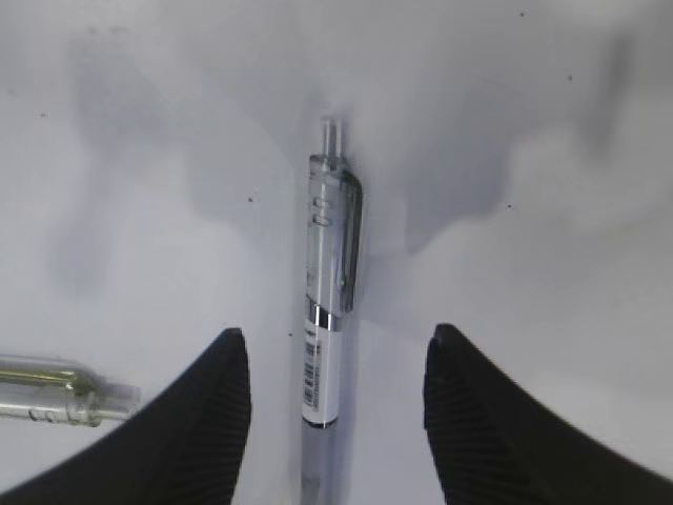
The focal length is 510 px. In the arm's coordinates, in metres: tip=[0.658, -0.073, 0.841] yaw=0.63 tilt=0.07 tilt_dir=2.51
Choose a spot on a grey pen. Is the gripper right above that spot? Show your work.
Grey pen: at (334, 189)
Spot straight below the gripper: (333, 279)
Gap right in the picture ≈ 0.001 m
Gap up in the picture ≈ 0.027 m
Picture right, in the arm's axes = (cos(yaw), sin(yaw)) = (cos(0.63), sin(0.63)) = (0.808, 0.589)
Picture up, in the arm's axes = (-sin(yaw), cos(yaw)) = (-0.589, 0.808)
Move = gap right × picture right + gap up × picture up = 0.001 × (0.808, 0.589) + 0.027 × (-0.589, 0.808) = (-0.015, 0.022) m
Goal = tip + move = (0.658, -0.073) + (-0.015, 0.022) = (0.643, -0.051) m
Distance to move = √((-0.015)² + 0.022²) = 0.027 m
Lined up (within 0.02 m)? 0.027 ≥ 0.02, so no
